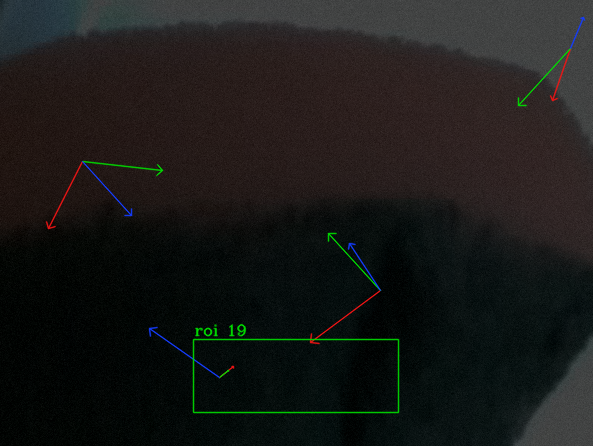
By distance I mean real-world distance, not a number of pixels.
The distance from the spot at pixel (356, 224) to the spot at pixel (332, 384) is one centimetre.
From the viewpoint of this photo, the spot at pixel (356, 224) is six centimetres away.
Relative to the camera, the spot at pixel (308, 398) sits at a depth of six centimetres.
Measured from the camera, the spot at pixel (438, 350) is six centimetres away.
